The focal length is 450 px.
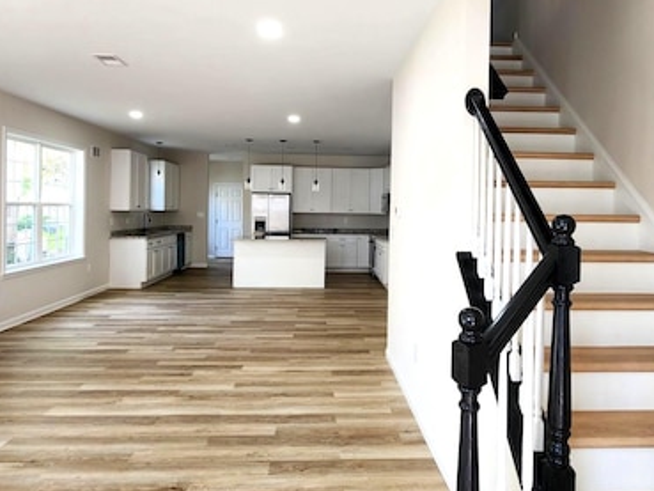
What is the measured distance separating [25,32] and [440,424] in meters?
3.63

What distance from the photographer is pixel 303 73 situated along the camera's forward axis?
383 centimetres

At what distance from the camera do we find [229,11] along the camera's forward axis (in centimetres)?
265

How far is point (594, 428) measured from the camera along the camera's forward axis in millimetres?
1737

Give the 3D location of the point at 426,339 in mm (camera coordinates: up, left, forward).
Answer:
(-543, -585, 2670)

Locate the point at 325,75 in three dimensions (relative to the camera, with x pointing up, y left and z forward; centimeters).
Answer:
(150, 1, 386)

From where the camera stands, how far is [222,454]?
2522 mm

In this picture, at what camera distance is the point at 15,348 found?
432 cm

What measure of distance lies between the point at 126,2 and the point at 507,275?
255 centimetres

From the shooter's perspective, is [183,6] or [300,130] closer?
[183,6]

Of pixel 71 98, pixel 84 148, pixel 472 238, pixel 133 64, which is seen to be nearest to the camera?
pixel 472 238

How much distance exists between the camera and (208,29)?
293 cm

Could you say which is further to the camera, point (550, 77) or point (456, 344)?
point (550, 77)

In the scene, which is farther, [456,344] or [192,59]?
[192,59]

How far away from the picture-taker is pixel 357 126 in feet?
20.4

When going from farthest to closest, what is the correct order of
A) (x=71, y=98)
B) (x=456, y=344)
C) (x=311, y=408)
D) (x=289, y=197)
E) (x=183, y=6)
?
1. (x=289, y=197)
2. (x=71, y=98)
3. (x=311, y=408)
4. (x=183, y=6)
5. (x=456, y=344)

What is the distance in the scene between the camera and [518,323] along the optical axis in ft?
3.91

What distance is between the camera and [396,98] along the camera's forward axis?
148 inches

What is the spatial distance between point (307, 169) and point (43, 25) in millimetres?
6675

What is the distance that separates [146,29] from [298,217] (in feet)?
22.4

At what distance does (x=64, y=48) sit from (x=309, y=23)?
6.41ft

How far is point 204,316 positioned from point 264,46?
3522 mm

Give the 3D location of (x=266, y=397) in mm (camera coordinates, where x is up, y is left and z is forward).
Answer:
(-1061, 420, 3258)
